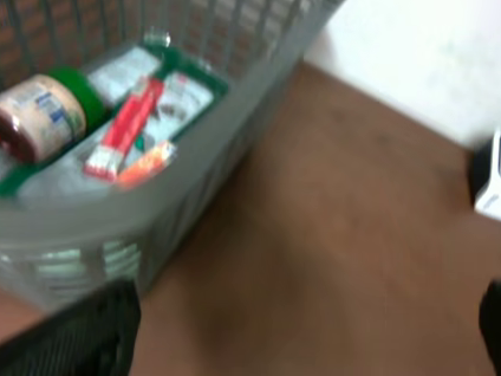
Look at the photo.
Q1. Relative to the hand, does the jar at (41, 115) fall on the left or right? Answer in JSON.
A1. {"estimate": "left"}

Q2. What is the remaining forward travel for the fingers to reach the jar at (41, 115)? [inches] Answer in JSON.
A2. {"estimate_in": 10.3}

